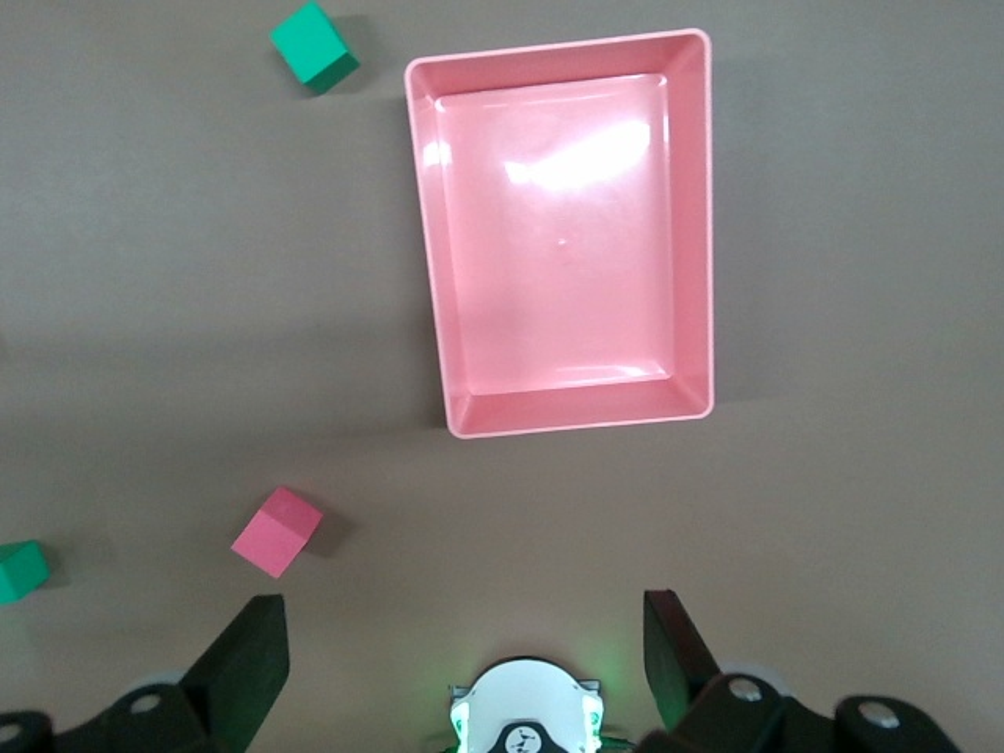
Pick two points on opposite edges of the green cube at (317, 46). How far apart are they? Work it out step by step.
Actual size ≈ 5.2 cm
Edges: (290, 66), (338, 31)
Apparent size = √((338 - 290)² + (66 - 31)²) = 59 px
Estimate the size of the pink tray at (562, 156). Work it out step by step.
Actual size ≈ 32.5 cm
Edges: (555, 44), (596, 424)
Apparent size = √((596 - 555)² + (424 - 44)²) = 382 px
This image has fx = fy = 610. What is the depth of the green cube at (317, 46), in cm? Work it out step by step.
Distance = focal length × actual size / apparent size = 610 × 5.2 / 59 = 53.8 cm
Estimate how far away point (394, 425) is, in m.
0.663
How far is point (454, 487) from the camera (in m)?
0.683
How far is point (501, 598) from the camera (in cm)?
72.2
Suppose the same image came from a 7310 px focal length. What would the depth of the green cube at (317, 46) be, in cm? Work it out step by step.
Distance = focal length × actual size / apparent size = 7310 × 5.2 / 59 = 644.3 cm
